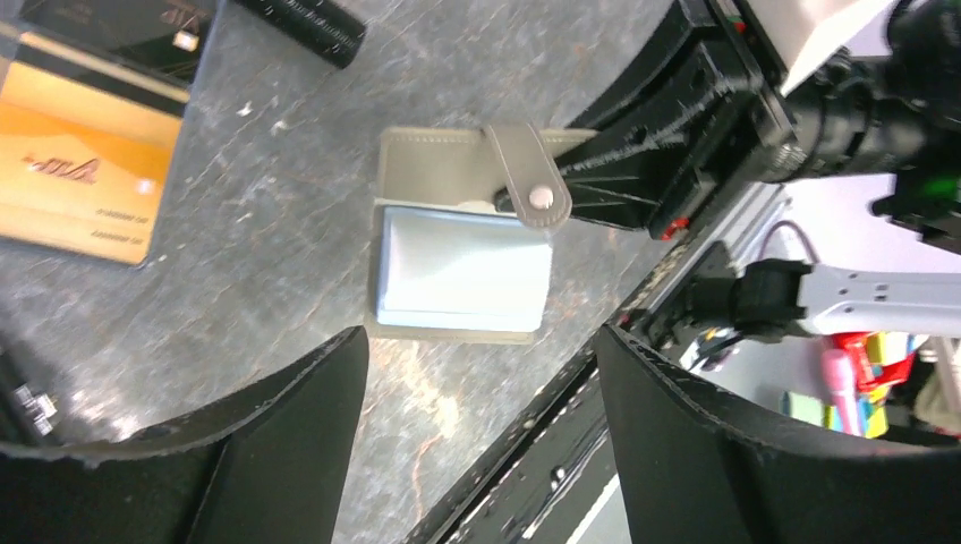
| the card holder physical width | 0.094 m |
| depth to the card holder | 0.258 m |
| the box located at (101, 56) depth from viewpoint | 0.294 m |
